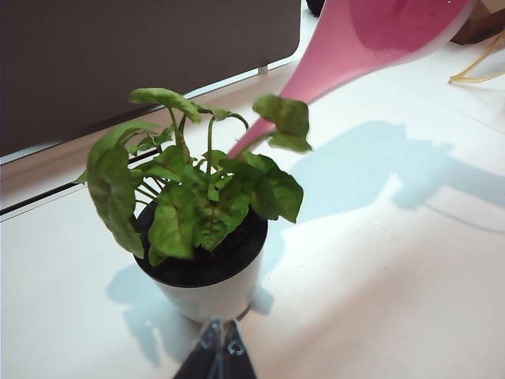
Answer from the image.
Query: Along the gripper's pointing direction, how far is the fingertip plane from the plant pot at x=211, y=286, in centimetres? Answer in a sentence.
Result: The remaining forward travel before the fingers are even with the plant pot at x=211, y=286 is 16.5 centimetres.
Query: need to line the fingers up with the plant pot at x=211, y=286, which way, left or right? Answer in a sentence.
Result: To line up with the plant pot at x=211, y=286, the gripper must shift left.
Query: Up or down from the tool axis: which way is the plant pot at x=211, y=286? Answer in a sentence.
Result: In the tool frame, pointing straight at the plant pot at x=211, y=286 requires the gripper to move down.
